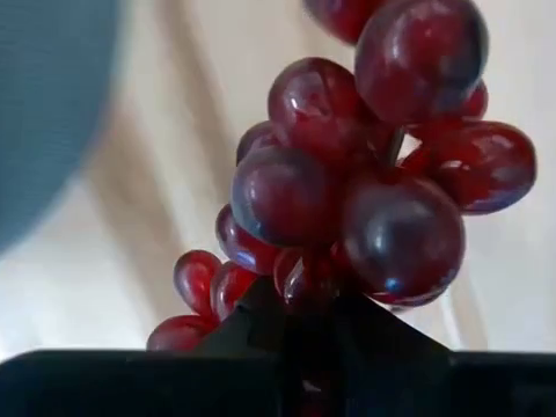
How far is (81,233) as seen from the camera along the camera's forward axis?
0.698 feet

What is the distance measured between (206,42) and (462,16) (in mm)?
148

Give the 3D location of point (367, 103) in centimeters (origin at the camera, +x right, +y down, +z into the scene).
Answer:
(1.9, -2.2, 7.9)

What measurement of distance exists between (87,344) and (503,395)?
245 mm

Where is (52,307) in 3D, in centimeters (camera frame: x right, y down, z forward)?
(-13.7, 6.0, 22.2)

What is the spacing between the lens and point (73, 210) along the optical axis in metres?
0.210

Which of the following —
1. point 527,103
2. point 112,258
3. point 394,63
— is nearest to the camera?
point 394,63

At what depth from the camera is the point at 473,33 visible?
0.071 m

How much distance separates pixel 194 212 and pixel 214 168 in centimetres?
2.7

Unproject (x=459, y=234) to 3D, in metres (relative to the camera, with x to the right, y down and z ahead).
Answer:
(0.036, 0.005, 0.075)

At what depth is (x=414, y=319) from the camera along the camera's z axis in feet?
0.695

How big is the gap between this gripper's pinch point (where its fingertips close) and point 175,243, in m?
0.121

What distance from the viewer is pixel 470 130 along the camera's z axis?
0.267ft

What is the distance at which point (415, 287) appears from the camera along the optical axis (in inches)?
2.93

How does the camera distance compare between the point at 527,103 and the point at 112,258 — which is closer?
the point at 527,103

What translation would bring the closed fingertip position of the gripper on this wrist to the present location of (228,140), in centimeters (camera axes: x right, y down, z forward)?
(-3.3, -5.6, 8.9)

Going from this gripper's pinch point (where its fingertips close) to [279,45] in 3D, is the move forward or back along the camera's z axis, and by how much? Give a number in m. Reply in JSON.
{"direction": "forward", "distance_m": 0.080}

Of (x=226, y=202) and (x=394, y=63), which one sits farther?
(x=226, y=202)

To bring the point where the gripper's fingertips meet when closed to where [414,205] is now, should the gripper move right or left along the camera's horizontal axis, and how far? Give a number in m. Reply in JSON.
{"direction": "right", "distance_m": 0.019}

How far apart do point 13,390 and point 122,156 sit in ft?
0.611

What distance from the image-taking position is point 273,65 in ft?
0.627

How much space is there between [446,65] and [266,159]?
39mm

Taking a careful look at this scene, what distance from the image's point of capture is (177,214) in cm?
20.8

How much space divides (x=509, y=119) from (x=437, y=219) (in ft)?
0.500

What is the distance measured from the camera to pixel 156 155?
20.2 centimetres

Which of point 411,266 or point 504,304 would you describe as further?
point 504,304

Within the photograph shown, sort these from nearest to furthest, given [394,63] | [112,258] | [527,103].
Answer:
[394,63] → [527,103] → [112,258]
